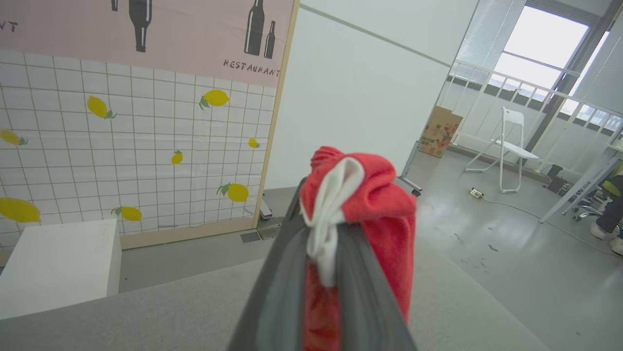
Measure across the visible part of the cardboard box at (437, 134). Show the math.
Real size ≈ 55.4 cm
Endpoints: (428, 153), (450, 110)
Apparent size = √((450 − 428)² + (153 − 110)²) = 48 px
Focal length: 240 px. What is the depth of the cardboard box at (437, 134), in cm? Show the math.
Distance from the camera = focal length × real size / apparent size = 240 × 55.4 / 48 = 277.0 cm
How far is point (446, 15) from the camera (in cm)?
132.8
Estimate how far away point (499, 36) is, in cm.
304.1
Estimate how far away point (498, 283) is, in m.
1.244
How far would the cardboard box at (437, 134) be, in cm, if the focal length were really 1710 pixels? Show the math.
Distance from the camera = focal length × real size / apparent size = 1710 × 55.4 / 48 = 1973.6 cm
